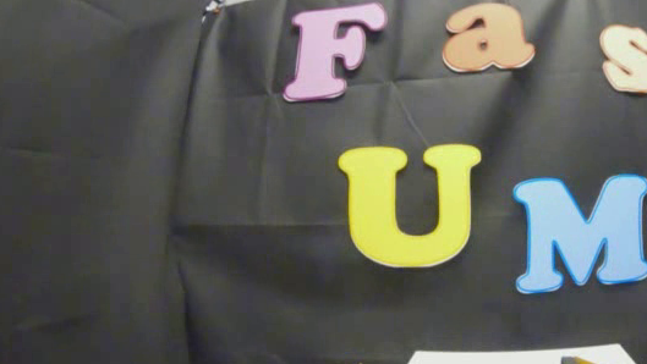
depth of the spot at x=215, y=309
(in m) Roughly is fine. 1.00 m.
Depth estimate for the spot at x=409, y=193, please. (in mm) 955 mm.
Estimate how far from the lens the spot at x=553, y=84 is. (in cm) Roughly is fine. 88 cm.
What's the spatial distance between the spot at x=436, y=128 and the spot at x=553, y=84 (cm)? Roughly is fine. 35 cm.
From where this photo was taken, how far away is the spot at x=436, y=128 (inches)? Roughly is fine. 38 in.
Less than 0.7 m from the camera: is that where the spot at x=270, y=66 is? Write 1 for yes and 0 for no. 0
